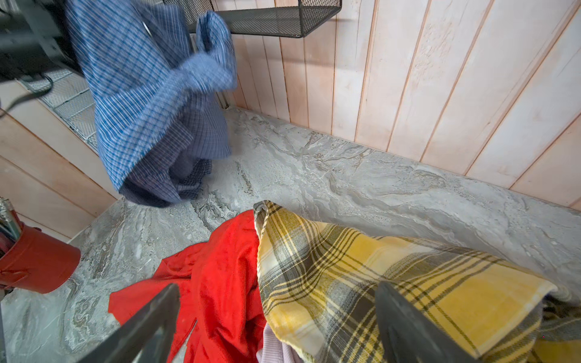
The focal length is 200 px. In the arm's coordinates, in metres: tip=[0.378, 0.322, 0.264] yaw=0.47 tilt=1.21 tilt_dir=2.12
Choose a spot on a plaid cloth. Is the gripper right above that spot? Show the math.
Plaid cloth: pixel (323, 266)
Going straight down, the gripper lands at: (306, 336)
Offset right in the picture ≈ 0.028 m
Offset up in the picture ≈ 0.075 m
Picture right, in the arm's axes = (cos(yaw), sin(yaw)) = (cos(0.47), sin(0.47)) = (0.892, 0.453)
Picture up, in the arm's axes = (-sin(yaw), cos(yaw)) = (-0.453, 0.892)
Move = offset right × picture right + offset up × picture up = 0.028 × (0.892, 0.453) + 0.075 × (-0.453, 0.892) = (-0.009, 0.080) m
Target = tip + move = (0.378, 0.322) + (-0.009, 0.080) = (0.369, 0.402) m
Distance to move = √((-0.009)² + 0.080²) = 0.081 m
Lined up (within 0.02 m)? 0.081 ≥ 0.02, so no
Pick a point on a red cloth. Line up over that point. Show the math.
Red cloth: pixel (212, 270)
Going straight down, the gripper lands at: (306, 336)
Offset right in the picture ≈ -0.121 m
Offset up in the picture ≈ 0.073 m
Picture right, in the arm's axes = (cos(yaw), sin(yaw)) = (cos(0.47), sin(0.47)) = (0.892, 0.453)
Picture up, in the arm's axes = (-sin(yaw), cos(yaw)) = (-0.453, 0.892)
Move = offset right × picture right + offset up × picture up = -0.121 × (0.892, 0.453) + 0.073 × (-0.453, 0.892) = (-0.141, 0.010) m
Target = tip + move = (0.378, 0.322) + (-0.141, 0.010) = (0.237, 0.332) m
Distance to move = √((-0.141)² + 0.010²) = 0.141 m
Lined up to begin with (within 0.02 m)? 0.141 ≥ 0.02, so no
